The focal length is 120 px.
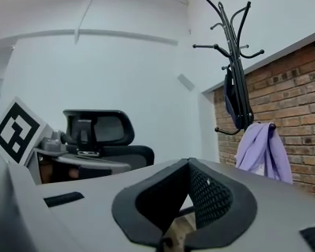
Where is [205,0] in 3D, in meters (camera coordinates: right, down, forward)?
(0.470, -1.426, 0.821)

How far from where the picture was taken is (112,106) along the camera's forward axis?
1188mm

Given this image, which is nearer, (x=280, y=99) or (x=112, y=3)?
(x=280, y=99)

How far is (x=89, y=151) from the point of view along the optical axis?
476 millimetres

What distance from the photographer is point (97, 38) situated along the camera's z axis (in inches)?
45.42

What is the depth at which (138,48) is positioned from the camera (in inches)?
48.15

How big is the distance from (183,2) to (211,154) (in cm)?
227.3

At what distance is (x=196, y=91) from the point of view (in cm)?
120.9

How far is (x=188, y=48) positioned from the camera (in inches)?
49.58

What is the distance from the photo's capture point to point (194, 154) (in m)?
1.284

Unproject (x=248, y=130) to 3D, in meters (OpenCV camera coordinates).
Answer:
(0.304, 0.031, 0.337)

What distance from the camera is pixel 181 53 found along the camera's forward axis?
4.108 ft

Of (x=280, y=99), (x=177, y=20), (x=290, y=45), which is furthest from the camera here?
(x=177, y=20)

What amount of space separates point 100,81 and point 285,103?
5.198 ft

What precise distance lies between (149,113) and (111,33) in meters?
1.075

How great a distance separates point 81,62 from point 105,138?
1.131 meters

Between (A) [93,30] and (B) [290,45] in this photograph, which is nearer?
(B) [290,45]
